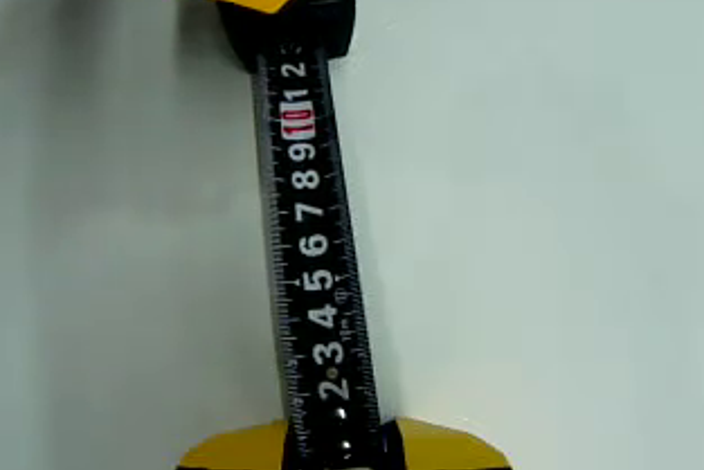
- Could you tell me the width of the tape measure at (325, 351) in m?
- Somewhere near 0.023 metres.
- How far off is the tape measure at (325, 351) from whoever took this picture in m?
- About 0.118 metres.
